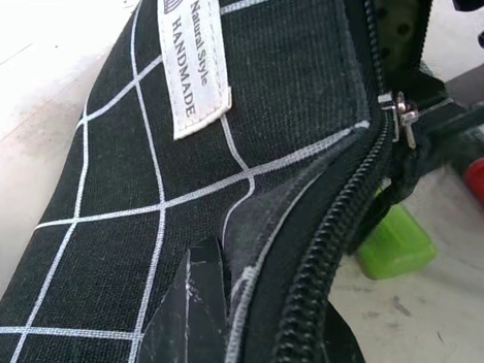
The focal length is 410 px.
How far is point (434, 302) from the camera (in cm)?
15.0
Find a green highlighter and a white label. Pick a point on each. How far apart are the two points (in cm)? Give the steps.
Green highlighter: pixel (398, 248), depth ≈ 14.8 cm
White label: pixel (188, 3), depth ≈ 11.3 cm
Gap across the image ≈ 10.4 cm
Depth gap = 14.8 − 11.3 = 3.5 cm
Straight-line distance = √(gap across the image² + depth gap²) = √(10.4² + 3.5²) = 11.0 cm
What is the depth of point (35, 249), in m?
0.137
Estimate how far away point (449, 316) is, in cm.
14.7
